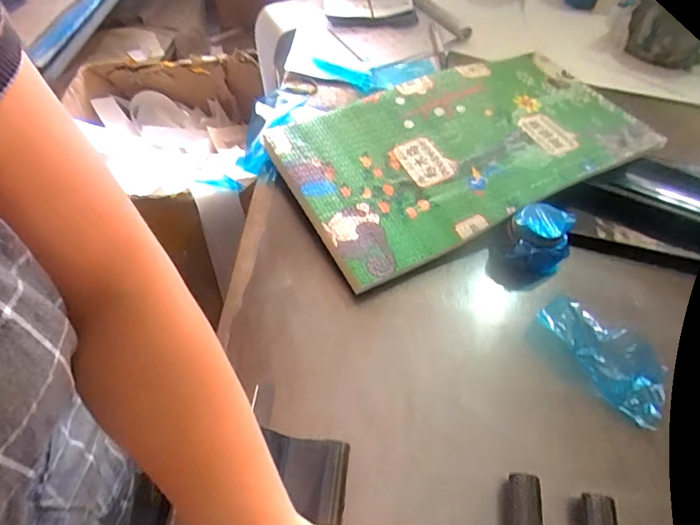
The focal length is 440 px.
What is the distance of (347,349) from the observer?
1.419 ft

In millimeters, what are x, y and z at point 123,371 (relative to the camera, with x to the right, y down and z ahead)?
(-127, 61, 246)

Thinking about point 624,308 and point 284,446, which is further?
point 624,308

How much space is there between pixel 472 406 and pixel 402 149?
32.0 centimetres

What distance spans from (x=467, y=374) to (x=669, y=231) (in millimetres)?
326

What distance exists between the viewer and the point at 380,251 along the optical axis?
0.47m

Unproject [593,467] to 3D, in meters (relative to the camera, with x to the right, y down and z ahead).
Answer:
(0.209, 0.176, 0.379)

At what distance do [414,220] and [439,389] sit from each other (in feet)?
0.62

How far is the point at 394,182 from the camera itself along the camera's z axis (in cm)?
53.4

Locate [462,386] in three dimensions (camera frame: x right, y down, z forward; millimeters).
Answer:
(105, 115, 411)

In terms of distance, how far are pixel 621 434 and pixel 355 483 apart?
0.802 ft

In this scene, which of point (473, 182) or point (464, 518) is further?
point (473, 182)

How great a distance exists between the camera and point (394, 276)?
0.47 meters

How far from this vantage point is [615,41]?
797 mm

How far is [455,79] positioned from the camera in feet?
2.10

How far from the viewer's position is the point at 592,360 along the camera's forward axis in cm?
43.3

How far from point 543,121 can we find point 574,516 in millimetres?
463

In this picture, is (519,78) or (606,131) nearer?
(606,131)

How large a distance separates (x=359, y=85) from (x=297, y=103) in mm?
117

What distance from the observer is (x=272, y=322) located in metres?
0.44

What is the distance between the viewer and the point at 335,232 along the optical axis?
481 mm

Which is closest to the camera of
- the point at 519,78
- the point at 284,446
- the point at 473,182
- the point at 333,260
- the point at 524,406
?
the point at 284,446

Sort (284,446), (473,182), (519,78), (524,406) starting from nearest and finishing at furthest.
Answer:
(284,446) < (524,406) < (473,182) < (519,78)
